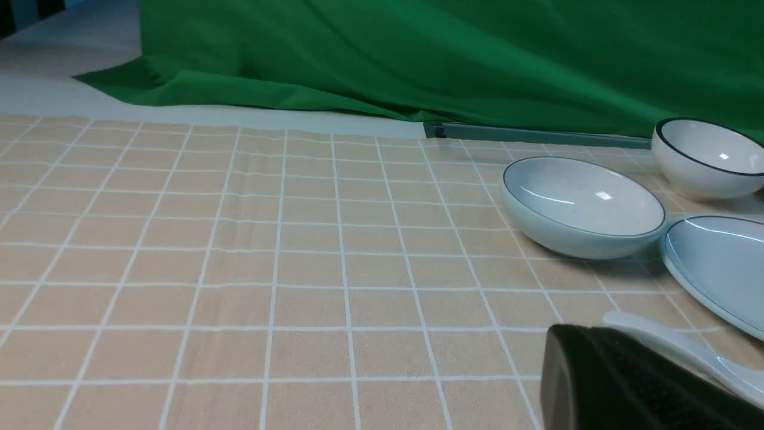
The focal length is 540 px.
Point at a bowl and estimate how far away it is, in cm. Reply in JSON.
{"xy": [582, 205], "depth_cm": 49.3}
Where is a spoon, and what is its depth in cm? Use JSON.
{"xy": [686, 352], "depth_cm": 35.0}
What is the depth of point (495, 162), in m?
0.567
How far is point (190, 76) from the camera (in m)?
0.593
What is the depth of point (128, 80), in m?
0.616
